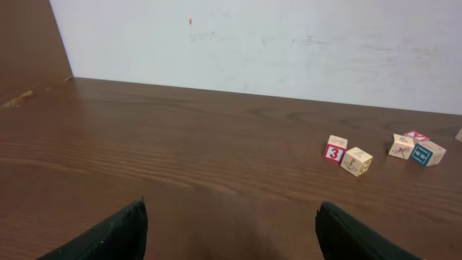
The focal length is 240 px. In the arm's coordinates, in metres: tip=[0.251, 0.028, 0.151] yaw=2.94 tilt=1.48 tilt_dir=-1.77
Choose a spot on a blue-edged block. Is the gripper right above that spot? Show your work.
Blue-edged block: at (421, 155)
Spot straight below the gripper: below the picture
Offset right in the picture: about 0.322 m
Offset up in the picture: about 0.246 m
Picture right, in the arm's axes = (cos(yaw), sin(yaw)) = (cos(2.94), sin(2.94)) = (-0.980, 0.200)
Picture up, in the arm's axes = (-sin(yaw), cos(yaw)) = (-0.200, -0.980)
Move = offset right * picture right + offset up * picture up = 0.322 * (-0.980, 0.200) + 0.246 * (-0.200, -0.980) = (-0.365, -0.177) m
New position = tip + move = (0.251, 0.028) + (-0.365, -0.177) = (-0.114, -0.149) m
Length of the move = sqrt((-0.365)^2 + (-0.177)^2) = 0.406 m
Lined up (within 0.02 m)? 0.406 >= 0.02, so no
